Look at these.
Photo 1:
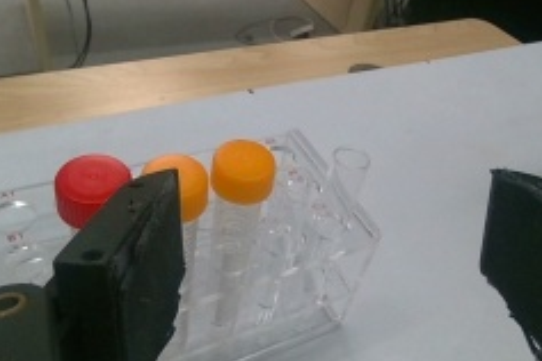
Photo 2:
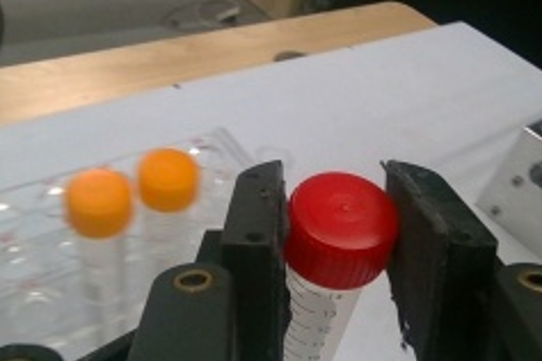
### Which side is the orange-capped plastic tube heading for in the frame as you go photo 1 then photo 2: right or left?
Left.

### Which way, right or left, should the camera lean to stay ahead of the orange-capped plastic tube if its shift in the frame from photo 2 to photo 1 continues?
Right.

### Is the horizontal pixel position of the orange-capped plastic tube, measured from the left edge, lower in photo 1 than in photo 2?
No.

